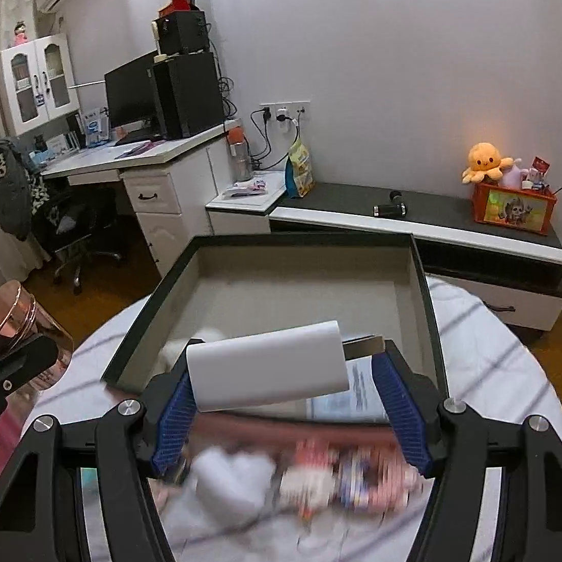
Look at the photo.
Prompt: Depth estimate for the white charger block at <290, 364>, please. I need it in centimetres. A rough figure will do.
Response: Around 9 centimetres.

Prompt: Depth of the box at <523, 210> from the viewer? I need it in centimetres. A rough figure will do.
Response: Around 91 centimetres.

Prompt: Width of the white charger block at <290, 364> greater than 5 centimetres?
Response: No.

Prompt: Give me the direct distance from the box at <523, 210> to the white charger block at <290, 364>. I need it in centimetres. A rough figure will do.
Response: Around 121 centimetres.

